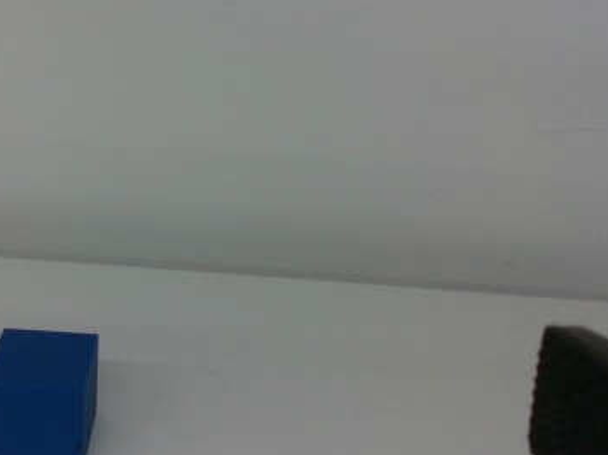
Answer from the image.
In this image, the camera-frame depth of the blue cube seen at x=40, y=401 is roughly 14.1 in.
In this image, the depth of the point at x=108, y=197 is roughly 24.8 in.
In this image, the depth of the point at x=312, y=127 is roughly 24.7 in.
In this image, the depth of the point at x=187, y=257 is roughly 26.0 in.
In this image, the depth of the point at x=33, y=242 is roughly 25.0 in.
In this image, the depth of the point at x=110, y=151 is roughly 24.2 in.
